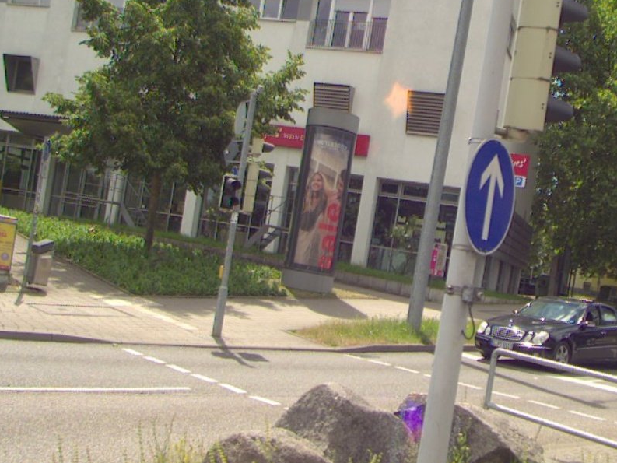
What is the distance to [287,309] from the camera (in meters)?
17.7

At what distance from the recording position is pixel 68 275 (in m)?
17.7

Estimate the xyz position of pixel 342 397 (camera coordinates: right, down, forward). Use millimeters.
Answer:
(420, 1921, 9120)

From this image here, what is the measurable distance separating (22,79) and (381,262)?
19501mm

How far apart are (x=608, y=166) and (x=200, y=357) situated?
90.9ft

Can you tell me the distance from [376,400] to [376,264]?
21.6 metres

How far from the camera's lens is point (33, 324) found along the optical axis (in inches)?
469

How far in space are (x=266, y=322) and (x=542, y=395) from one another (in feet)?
21.4

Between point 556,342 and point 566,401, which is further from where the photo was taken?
point 556,342

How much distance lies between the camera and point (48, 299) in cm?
1458

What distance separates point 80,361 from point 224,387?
2114 millimetres

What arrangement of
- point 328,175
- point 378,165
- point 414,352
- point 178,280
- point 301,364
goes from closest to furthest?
point 301,364 → point 414,352 → point 178,280 → point 328,175 → point 378,165

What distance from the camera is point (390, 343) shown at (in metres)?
15.0

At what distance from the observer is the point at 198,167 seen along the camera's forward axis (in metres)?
20.3

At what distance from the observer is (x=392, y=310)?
784 inches

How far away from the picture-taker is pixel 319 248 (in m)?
20.7

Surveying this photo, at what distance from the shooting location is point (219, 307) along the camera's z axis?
16694 millimetres

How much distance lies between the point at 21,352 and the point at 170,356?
1995mm

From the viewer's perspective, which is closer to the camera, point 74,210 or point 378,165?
point 378,165

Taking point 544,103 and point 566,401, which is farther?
point 566,401

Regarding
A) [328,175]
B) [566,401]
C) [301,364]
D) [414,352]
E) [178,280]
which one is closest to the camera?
[566,401]

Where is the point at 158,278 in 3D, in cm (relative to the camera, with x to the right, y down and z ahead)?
(-338, 104, 1789)

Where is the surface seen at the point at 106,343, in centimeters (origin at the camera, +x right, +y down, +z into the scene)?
(-299, 163, 1171)
